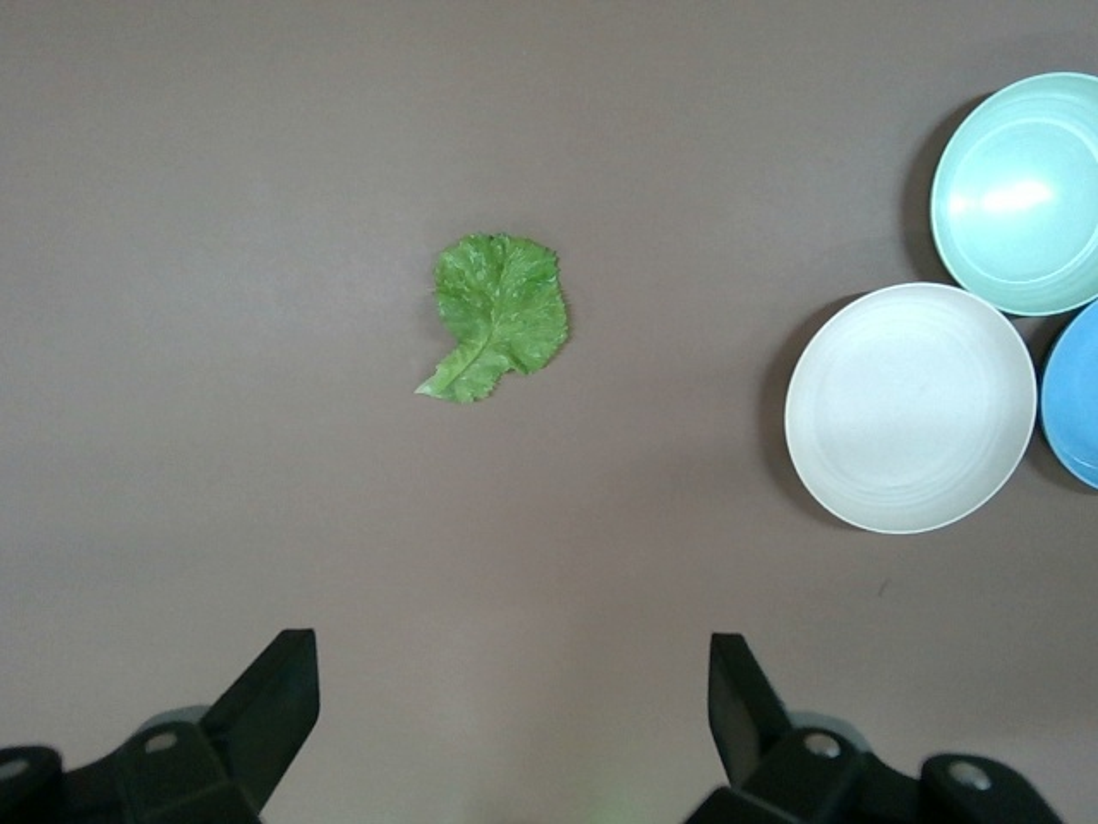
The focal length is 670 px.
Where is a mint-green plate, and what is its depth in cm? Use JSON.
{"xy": [1021, 169], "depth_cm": 57.7}
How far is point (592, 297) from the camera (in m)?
0.602
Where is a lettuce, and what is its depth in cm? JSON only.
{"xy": [498, 316], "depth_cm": 59.6}
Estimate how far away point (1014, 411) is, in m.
0.596
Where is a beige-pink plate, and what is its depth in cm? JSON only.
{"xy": [911, 409], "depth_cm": 61.1}
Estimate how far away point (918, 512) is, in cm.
61.5
